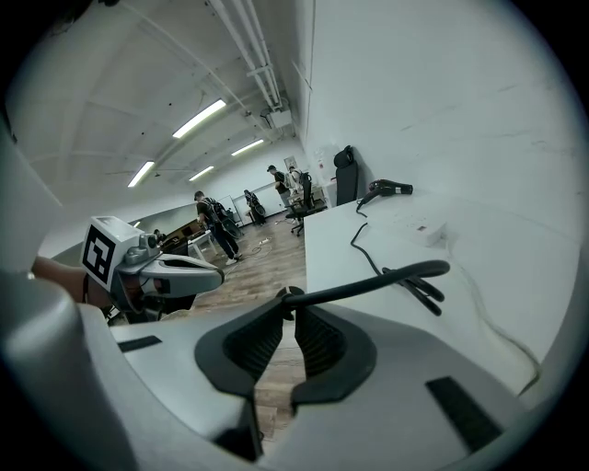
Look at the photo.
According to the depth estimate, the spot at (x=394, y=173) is 0.69 m from the camera.
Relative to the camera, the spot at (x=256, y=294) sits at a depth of 1.59 m.
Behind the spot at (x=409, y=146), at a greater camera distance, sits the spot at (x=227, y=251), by 2.33 m.
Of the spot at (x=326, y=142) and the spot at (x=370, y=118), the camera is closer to the spot at (x=370, y=118).
